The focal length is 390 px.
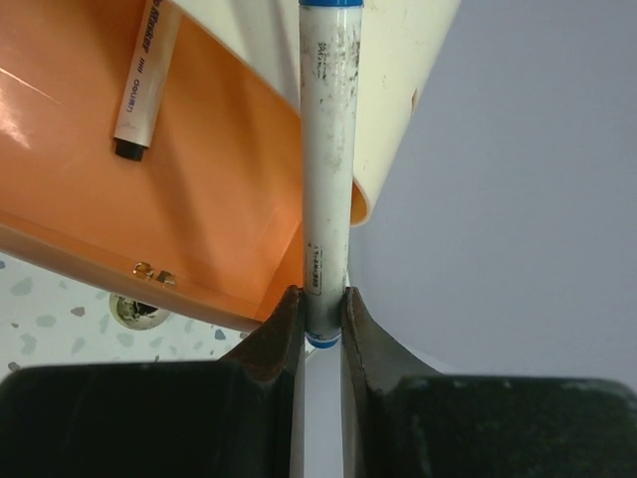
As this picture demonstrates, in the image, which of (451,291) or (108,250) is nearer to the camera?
(108,250)

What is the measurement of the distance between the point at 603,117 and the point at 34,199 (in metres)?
0.409

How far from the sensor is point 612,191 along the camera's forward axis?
0.359m

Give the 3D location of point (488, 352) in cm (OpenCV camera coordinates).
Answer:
(23.5, 15.5, 56.5)

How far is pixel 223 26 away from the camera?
0.097 metres

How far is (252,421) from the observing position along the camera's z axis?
5.1cm

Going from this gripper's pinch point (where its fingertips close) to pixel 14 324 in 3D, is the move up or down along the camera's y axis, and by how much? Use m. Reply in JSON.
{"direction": "down", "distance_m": 0.043}

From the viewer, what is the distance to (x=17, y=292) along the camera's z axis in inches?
11.51

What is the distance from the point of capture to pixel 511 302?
0.496m

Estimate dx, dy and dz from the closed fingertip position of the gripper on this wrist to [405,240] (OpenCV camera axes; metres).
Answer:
(0.116, -0.025, 0.419)

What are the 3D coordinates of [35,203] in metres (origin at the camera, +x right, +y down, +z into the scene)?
(-0.103, -0.015, 0.137)

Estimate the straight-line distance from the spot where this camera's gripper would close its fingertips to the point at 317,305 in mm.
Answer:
22

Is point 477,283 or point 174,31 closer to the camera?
point 174,31

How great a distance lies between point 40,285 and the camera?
0.303 metres

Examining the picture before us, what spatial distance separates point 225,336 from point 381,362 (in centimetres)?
42.2

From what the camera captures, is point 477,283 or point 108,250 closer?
point 108,250

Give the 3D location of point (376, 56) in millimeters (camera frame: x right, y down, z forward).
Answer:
(18, -68, 140)

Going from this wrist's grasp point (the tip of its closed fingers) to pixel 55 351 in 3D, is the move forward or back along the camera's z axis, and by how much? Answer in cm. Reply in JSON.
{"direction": "forward", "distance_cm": 17.5}

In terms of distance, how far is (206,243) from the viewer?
7.75 inches

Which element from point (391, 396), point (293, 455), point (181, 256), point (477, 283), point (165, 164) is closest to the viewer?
point (391, 396)

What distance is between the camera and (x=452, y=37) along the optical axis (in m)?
0.389

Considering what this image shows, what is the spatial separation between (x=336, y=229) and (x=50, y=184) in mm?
106

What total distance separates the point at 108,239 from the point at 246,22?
106 millimetres

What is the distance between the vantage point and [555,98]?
13.93 inches

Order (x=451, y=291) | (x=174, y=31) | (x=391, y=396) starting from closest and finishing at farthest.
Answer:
(x=391, y=396) < (x=174, y=31) < (x=451, y=291)

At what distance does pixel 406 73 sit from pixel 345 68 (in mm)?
80

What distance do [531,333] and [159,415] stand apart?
551 mm
